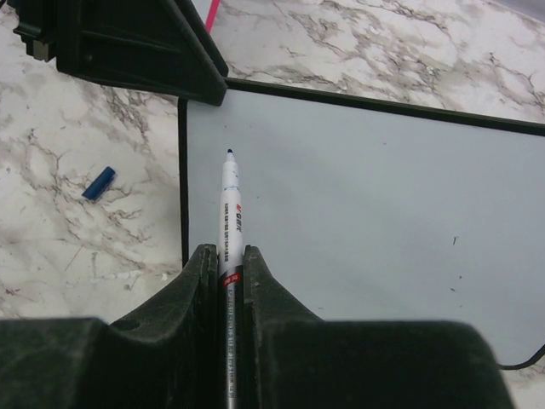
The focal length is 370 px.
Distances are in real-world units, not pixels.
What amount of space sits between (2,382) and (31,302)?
15.40 inches

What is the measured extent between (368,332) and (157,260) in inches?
14.13

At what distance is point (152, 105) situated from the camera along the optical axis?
1.399 feet

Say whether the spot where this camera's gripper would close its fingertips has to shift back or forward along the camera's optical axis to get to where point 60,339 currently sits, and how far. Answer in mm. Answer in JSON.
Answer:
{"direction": "back", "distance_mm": 117}

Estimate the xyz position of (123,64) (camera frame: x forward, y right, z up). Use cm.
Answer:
(18.8, -7.8, 7.3)

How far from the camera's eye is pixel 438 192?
0.24m

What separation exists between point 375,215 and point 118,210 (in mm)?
265

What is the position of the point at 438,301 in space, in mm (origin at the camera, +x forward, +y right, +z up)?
(295, 128, -75)

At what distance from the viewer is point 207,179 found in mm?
252

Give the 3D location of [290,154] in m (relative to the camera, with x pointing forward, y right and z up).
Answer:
(0.235, 0.011, 0.031)

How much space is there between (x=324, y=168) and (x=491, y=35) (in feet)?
1.31

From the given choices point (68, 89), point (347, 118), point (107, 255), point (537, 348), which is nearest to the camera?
point (347, 118)

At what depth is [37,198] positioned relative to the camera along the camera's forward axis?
0.38 metres

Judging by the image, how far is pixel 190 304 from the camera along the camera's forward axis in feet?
0.27

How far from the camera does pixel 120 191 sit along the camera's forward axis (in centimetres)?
38.9

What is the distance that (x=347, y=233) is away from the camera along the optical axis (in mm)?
267

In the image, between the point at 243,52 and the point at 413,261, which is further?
the point at 243,52

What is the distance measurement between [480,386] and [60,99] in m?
0.50

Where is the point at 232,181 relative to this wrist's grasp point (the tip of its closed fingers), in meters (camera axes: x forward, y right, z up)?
(0.020, -0.002, 0.031)

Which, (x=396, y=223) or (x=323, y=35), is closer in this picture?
(x=396, y=223)

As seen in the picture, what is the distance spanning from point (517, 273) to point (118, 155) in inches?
15.08

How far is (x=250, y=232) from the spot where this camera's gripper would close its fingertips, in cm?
12.7

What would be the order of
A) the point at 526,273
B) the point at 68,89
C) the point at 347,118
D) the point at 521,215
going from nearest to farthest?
the point at 347,118 → the point at 521,215 → the point at 526,273 → the point at 68,89

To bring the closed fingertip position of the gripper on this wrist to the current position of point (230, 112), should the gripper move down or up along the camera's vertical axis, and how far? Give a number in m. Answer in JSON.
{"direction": "up", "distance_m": 0.076}

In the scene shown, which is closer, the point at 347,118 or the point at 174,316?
the point at 174,316

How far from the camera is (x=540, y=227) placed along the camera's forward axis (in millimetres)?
247

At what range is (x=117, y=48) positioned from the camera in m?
0.18
